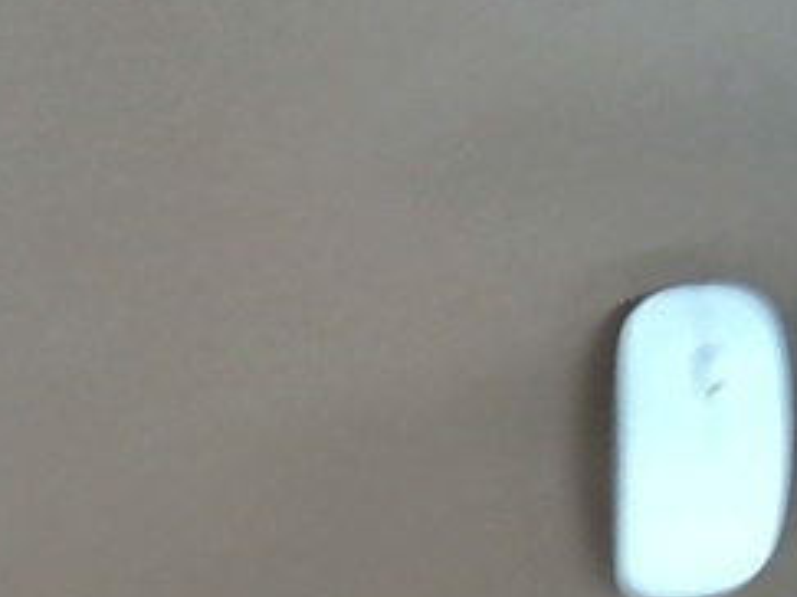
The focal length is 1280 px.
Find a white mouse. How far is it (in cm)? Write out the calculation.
Position in the image: (700, 346)
Opposite edges: (616, 444), (790, 447)
Size in pixels = √((790 - 616)² + (447 - 444)²) = 174 px
True size ≈ 6.1 cm
Distance from the camera = focal length × true size / size in pixels = 1280 × 6.1 / 174 = 44.9 cm
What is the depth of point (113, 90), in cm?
41.5
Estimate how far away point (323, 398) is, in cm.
44.5
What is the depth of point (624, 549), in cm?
44.3
